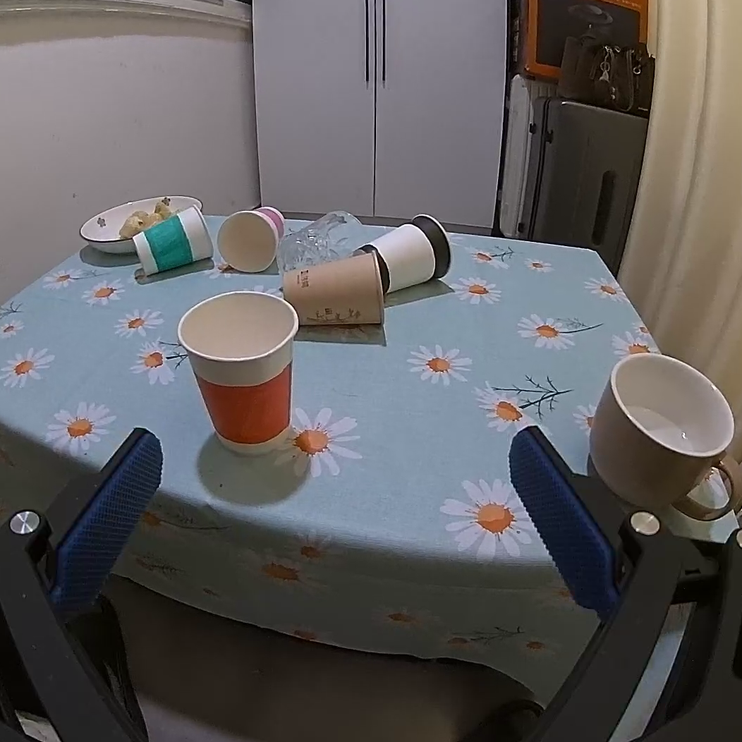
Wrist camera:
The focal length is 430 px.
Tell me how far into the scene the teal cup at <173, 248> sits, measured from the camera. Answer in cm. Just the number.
50.4

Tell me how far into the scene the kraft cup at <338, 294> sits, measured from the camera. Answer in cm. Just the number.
38.1

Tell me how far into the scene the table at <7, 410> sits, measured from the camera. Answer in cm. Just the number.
30.1

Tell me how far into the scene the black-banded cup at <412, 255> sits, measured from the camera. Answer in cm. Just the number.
44.5

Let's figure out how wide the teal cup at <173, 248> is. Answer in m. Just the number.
0.063

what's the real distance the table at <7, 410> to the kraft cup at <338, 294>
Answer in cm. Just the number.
32.4

